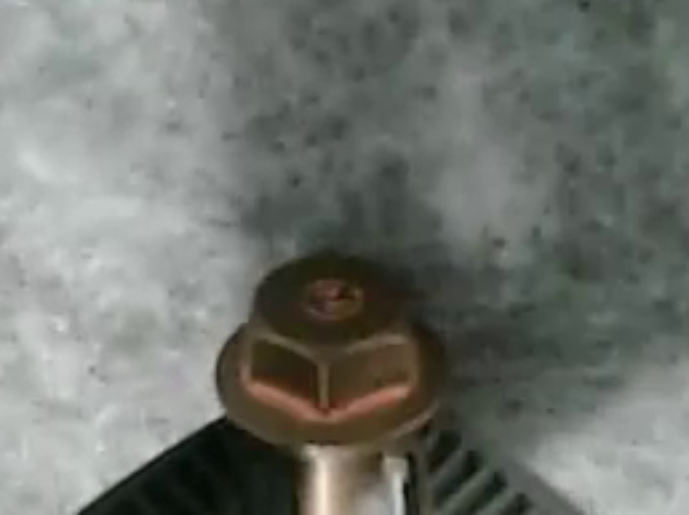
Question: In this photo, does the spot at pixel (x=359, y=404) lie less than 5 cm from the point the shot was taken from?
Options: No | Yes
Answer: No

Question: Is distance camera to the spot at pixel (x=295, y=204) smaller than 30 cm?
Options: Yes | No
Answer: Yes

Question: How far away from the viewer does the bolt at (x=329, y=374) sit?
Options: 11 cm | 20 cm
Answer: 11 cm

